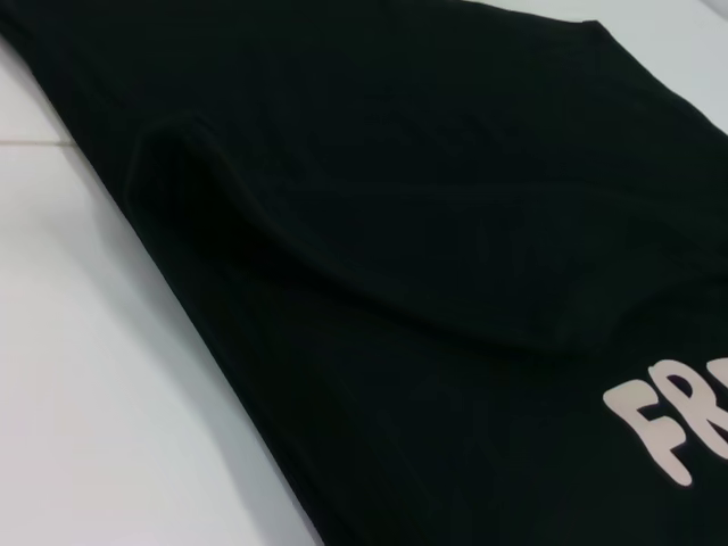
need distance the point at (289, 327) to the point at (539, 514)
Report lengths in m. The actual distance between the point at (289, 327) and the point at (539, 514) is close to 0.104 meters.
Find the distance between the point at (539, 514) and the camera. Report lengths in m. Seen from the camera, the point at (539, 514) lies at a depth of 0.230 meters.
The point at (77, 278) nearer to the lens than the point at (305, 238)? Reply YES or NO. YES
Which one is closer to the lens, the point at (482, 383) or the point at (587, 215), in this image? The nearer to the camera, of the point at (482, 383) and the point at (587, 215), is the point at (482, 383).
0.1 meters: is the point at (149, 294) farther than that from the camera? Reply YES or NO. YES
